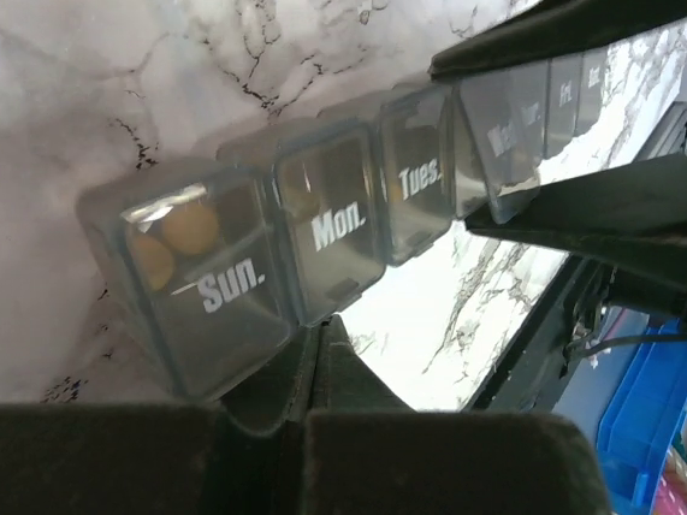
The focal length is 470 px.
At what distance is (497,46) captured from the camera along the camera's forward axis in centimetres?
10.7

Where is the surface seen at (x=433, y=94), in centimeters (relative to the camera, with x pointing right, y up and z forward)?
(2.1, 3.8, 11.0)

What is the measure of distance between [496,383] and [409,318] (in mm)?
153

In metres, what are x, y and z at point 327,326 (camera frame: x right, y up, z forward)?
(-0.004, -0.019, 0.129)

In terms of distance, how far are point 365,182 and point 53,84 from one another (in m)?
0.061

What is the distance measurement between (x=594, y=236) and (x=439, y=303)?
109 millimetres

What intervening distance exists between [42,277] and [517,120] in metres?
0.125

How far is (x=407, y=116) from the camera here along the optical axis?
0.342ft

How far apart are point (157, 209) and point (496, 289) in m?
0.227

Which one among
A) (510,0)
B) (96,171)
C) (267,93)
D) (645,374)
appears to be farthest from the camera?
(645,374)

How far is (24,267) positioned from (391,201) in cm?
7.4

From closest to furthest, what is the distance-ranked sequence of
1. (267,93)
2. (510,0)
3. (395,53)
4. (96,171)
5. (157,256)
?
(157,256) → (96,171) → (267,93) → (395,53) → (510,0)

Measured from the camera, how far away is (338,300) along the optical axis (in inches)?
3.97

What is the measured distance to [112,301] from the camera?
101 mm

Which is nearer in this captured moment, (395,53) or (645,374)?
(395,53)

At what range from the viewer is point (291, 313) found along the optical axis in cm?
9.2

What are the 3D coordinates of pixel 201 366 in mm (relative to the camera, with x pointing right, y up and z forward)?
(-24, -19, 80)

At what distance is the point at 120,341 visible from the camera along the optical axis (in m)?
0.105

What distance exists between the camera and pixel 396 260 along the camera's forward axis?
0.370 ft

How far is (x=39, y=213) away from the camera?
87mm

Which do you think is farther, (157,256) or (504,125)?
(504,125)

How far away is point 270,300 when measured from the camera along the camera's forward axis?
87mm
